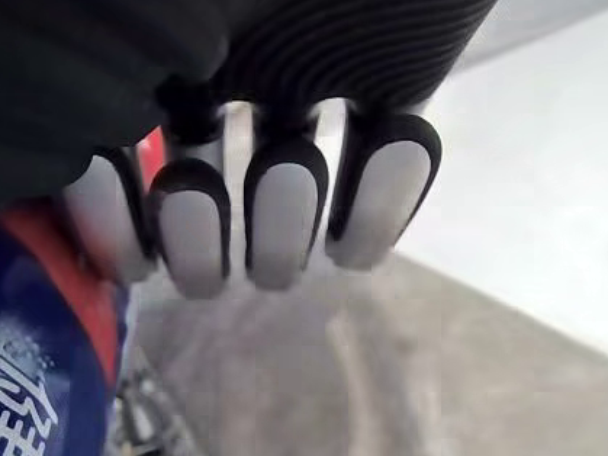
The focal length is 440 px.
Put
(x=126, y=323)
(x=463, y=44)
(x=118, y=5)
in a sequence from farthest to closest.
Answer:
(x=126, y=323)
(x=463, y=44)
(x=118, y=5)

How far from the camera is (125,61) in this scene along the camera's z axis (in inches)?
1.96

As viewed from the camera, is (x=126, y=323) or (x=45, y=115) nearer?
(x=45, y=115)

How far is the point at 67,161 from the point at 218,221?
0.119ft

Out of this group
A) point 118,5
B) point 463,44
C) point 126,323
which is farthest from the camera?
point 126,323

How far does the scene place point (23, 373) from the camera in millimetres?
63

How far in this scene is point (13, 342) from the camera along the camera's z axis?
6.5 centimetres

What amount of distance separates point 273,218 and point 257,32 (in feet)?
0.125

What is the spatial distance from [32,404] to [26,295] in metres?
0.021

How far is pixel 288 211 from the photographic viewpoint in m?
0.093

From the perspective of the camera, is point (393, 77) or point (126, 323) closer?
point (393, 77)

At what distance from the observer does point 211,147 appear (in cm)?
9.2

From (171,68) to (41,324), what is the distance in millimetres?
51

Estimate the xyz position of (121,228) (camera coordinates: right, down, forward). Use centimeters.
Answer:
(-3.9, 0.0, 9.0)

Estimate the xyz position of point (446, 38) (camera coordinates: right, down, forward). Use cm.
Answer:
(2.0, -2.7, 7.2)

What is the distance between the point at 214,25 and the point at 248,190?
0.042 metres

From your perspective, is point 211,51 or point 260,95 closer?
point 211,51

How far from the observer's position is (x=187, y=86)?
6.9 cm

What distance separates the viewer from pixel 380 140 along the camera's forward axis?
0.285ft

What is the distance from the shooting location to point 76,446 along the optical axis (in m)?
0.067

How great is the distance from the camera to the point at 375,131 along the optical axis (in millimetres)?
87

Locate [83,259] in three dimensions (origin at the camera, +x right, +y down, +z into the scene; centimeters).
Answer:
(-4.9, 0.7, 9.3)

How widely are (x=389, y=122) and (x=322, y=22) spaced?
0.026 m
